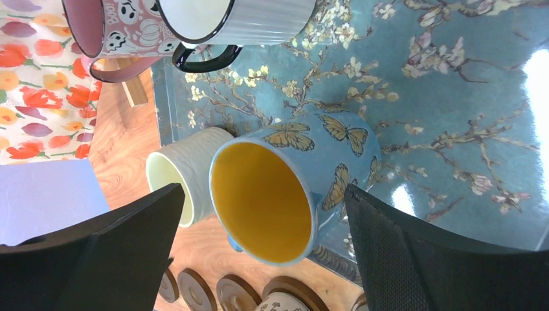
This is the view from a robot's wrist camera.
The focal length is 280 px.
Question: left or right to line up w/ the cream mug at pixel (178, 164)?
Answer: left

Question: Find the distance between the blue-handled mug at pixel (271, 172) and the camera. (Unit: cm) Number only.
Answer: 21.2

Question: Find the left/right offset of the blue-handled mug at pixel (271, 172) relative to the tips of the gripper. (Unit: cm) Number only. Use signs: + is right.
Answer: 0.5

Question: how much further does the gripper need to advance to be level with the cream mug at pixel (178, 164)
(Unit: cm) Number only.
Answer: 8.9

